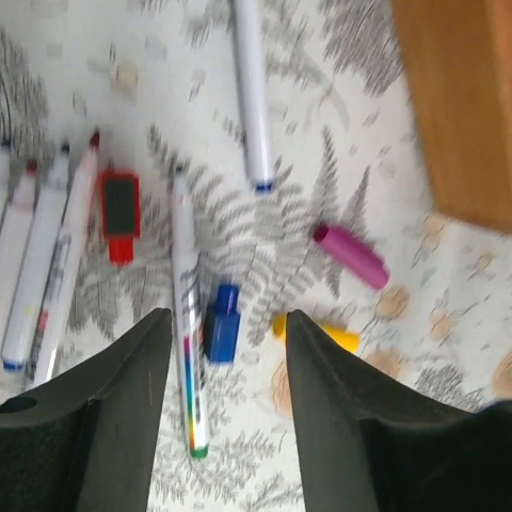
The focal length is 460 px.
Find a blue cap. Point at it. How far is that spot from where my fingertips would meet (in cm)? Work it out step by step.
Where the fingertips would meet: at (227, 320), depth ≈ 14.9 cm
Blue cap: at (222, 320), depth ≈ 18.8 cm
Ahead = object depth - fingertip depth = 18.8 - 14.9 = 3.9 cm
Right of the fingertips ≈ -0.3 cm
Down from the fingertips ≈ 0.5 cm
Straight-line distance = √(ahead² + right² + down²) = √(3.9² + (-0.3)² + 0.5²) = 3.9 cm
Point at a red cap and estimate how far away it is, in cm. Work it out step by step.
Pixel: (120, 209)
Edge pixels: (117, 169), (123, 265)
Apparent size = √((123 - 117)² + (265 - 169)²) = 96 px
Real size ≈ 3.6 cm
Depth = focal length × real size / apparent size = 460 × 3.6 / 96 = 17.2 cm
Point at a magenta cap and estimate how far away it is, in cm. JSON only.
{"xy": [350, 256], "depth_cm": 20.1}
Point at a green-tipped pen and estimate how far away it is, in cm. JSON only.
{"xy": [184, 309], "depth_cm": 18.8}
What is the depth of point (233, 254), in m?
0.194
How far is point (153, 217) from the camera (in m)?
0.178
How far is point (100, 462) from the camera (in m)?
0.063
